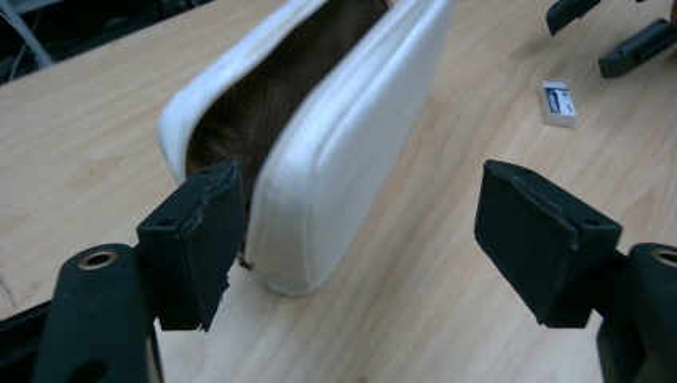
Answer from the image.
Question: Judge whether the spot at <31, 206> lies more than 0.4 metres away from the camera.
Answer: No.

Question: distance from the spot at <42, 249> to the spot at <31, 206>? Reply in plain English.
Answer: Best guess: 0.042 metres.

Question: Given the spot at <170, 59> and the spot at <87, 171>, return the one farther from the camera. Reply in plain English.
Answer: The spot at <170, 59>, it's more distant.

Question: depth from camera for the spot at <270, 355>
Reply in plain English.
Answer: It's roughly 0.165 metres from the lens.

Question: Work out how far the spot at <26, 190> is from the camera's viewpoint. Reply in plain English.
Answer: Estimated at 0.238 metres.

Question: From the camera, how far is the spot at <87, 216>? Reply in plain English.
Answer: Approximately 0.222 metres.

Question: Tell me how far into the scene the spot at <42, 249> sits, measured from the camera. Reply in plain English.
Answer: 0.207 metres.

